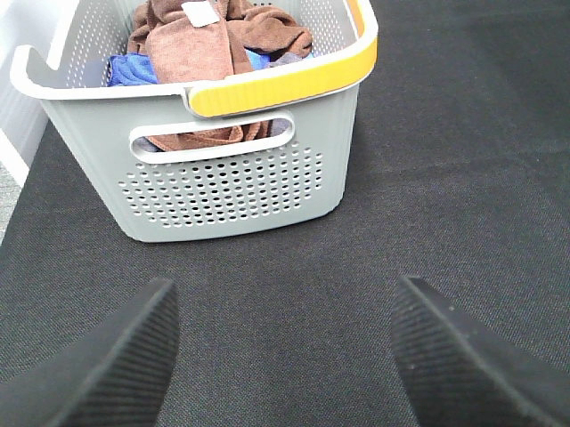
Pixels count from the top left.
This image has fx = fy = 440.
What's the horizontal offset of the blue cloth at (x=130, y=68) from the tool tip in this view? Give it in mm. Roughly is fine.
left by 164
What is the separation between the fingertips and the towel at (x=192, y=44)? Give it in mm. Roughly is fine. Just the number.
403
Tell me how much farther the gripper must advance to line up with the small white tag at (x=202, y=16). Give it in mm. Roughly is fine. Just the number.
416
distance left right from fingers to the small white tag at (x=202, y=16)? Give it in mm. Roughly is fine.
left by 82
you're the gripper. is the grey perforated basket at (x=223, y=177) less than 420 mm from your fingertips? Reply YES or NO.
YES.
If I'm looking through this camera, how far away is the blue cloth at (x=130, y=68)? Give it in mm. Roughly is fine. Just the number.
491
